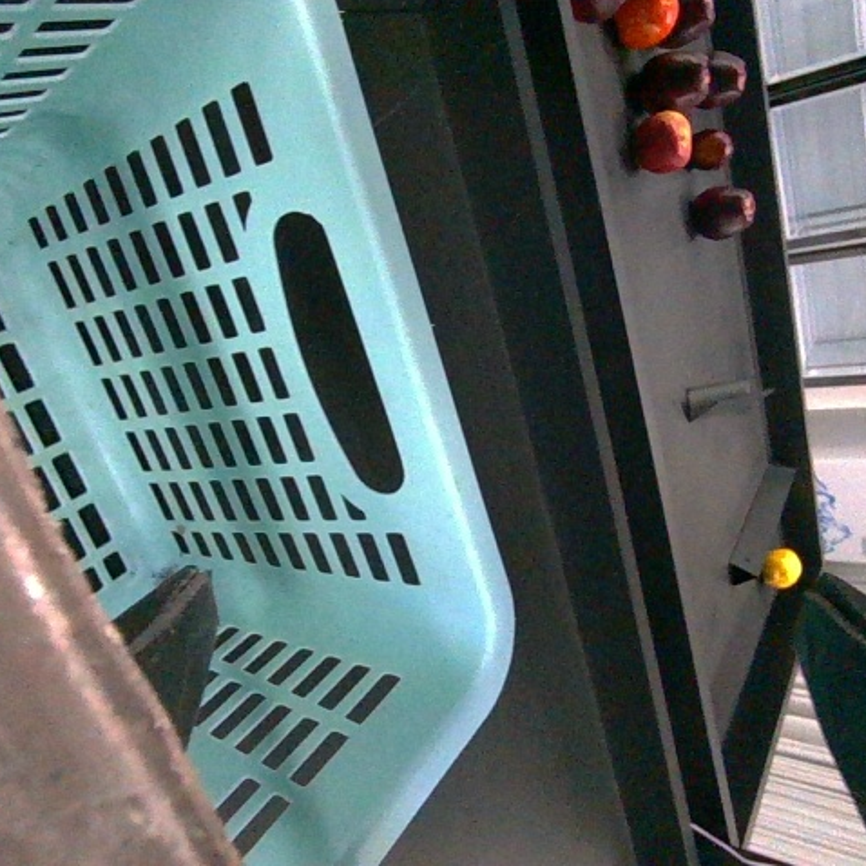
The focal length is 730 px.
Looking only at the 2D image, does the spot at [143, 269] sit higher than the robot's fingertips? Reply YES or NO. YES
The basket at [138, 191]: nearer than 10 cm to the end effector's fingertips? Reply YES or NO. NO
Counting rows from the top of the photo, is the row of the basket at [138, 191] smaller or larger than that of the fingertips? smaller
